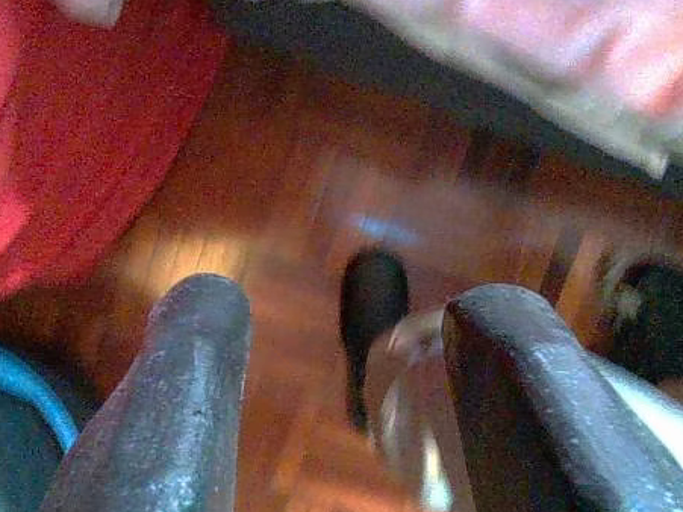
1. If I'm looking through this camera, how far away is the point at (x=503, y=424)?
around 3.0 inches
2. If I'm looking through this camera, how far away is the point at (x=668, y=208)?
around 26.4 inches
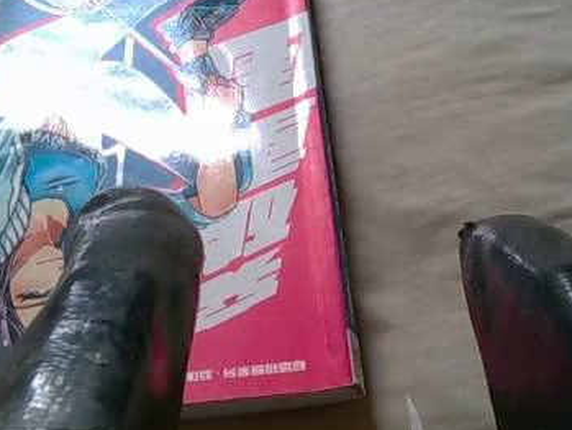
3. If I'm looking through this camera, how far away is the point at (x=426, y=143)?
around 9.2 inches
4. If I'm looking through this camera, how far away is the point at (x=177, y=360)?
around 3.2 inches
